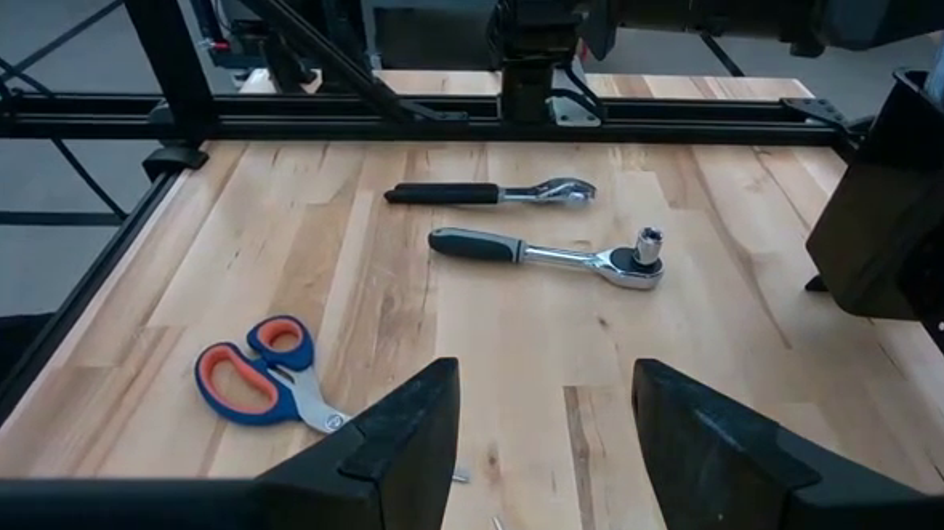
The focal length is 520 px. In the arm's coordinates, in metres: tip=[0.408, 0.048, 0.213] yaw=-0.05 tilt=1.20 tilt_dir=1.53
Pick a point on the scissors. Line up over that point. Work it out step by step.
Scissors: at (260, 369)
Going straight down, the gripper lands: below the image
Offset right in the image ≈ -0.177 m
Offset up in the image ≈ 0.155 m
Image right, in the arm's axes = (cos(yaw), sin(yaw)) = (cos(-0.05), sin(-0.05)) = (0.999, -0.050)
Image up, in the arm's axes = (-sin(yaw), cos(yaw)) = (0.050, 0.999)
Move = offset right · image right + offset up · image up = -0.177 · (0.999, -0.050) + 0.155 · (0.050, 0.999) = (-0.169, 0.164) m
Goal = tip + move = (0.408, 0.048) + (-0.169, 0.164) = (0.239, 0.212) m
Distance to move = √((-0.169)² + 0.164²) = 0.235 m
Already lined up (within 0.02 m)? 0.235 ≥ 0.02, so no
